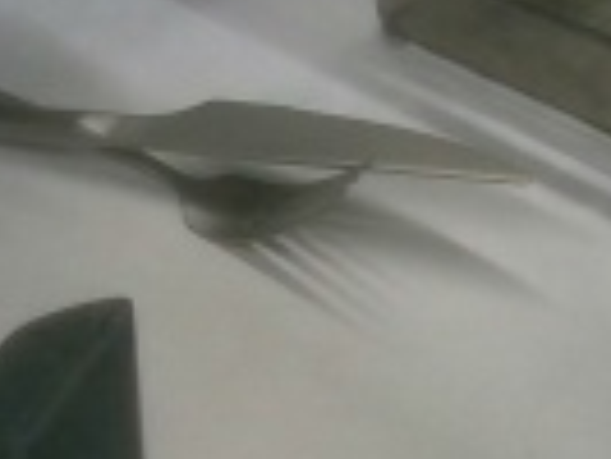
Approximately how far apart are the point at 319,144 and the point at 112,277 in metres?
0.062

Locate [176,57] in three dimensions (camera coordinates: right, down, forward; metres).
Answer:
(-0.040, -0.054, 0.322)

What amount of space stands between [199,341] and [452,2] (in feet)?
0.387

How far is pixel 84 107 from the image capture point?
311mm

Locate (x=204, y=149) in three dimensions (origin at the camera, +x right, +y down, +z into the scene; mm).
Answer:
(-26, -20, 263)

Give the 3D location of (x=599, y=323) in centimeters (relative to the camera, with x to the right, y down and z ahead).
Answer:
(6.7, 2.1, 22.2)

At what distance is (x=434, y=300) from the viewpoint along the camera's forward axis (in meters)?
0.234

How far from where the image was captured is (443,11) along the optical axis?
0.284 meters

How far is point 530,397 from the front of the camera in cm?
21.1

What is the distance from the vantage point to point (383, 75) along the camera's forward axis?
11.77 inches

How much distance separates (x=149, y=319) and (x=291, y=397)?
45 millimetres

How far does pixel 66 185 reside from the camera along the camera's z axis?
28.4 cm

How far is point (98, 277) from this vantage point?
0.257 m

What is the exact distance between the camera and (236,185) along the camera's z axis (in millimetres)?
273

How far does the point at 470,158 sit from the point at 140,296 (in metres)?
0.088

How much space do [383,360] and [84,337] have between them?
0.143 meters

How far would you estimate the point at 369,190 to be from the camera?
264 mm
